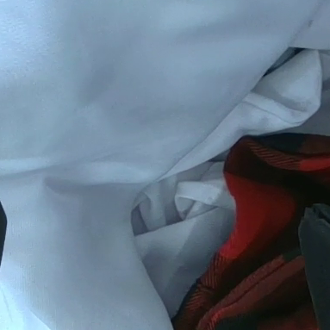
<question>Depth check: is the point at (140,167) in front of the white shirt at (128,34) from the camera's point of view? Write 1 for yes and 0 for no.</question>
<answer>0</answer>
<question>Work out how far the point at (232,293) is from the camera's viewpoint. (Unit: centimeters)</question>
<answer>~18.4 centimeters</answer>
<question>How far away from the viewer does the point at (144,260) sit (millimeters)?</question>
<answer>~215 millimeters</answer>
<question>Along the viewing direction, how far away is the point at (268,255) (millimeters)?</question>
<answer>~191 millimeters</answer>
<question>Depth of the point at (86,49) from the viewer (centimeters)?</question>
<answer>~13.3 centimeters</answer>
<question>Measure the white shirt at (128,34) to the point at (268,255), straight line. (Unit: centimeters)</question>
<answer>~9.5 centimeters</answer>
